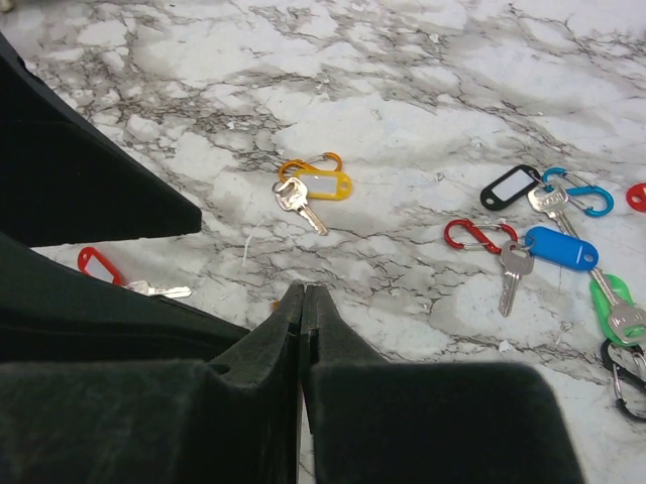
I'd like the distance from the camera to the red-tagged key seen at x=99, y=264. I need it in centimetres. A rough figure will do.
Roughly 30 cm.

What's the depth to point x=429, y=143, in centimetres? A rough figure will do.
About 32 cm from the camera.

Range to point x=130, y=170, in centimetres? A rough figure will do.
The camera is 14 cm from point x=130, y=170.

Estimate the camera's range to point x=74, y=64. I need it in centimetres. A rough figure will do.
The depth is 40 cm.

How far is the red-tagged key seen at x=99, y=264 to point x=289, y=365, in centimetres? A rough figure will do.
Estimated: 28 cm.

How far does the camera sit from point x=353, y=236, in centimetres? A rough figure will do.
Roughly 30 cm from the viewpoint.

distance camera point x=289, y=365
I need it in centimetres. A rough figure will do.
8 cm or so.

